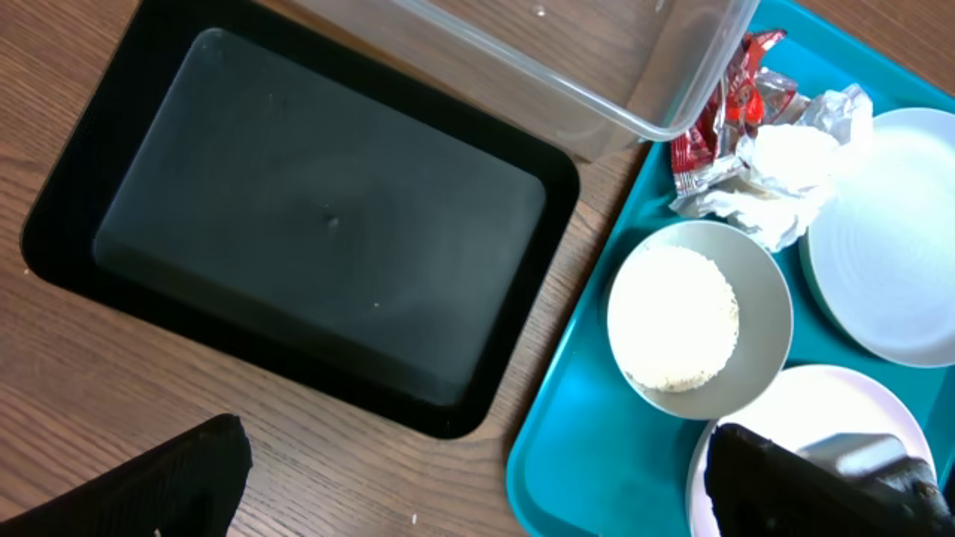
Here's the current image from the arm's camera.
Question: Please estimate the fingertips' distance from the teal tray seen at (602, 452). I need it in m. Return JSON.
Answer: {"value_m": 0.264}

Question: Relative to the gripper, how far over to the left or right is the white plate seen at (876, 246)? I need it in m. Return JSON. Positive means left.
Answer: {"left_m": -0.297}

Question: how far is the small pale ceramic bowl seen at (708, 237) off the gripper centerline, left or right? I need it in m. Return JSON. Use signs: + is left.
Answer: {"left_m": -0.148}

